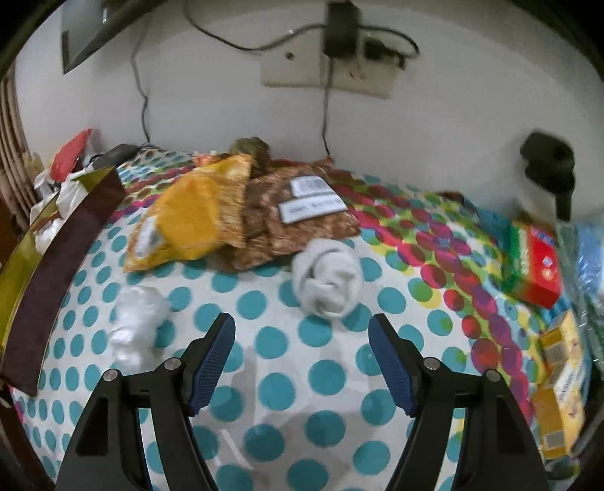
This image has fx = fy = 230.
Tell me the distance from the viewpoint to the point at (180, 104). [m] 0.307 metres.
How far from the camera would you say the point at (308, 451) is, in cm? 10.1 centimetres.
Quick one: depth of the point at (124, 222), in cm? 23.9 centimetres.
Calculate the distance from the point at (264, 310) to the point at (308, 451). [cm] 10.4 centimetres.
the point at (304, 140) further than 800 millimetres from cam No.
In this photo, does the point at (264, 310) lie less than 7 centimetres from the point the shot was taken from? No.
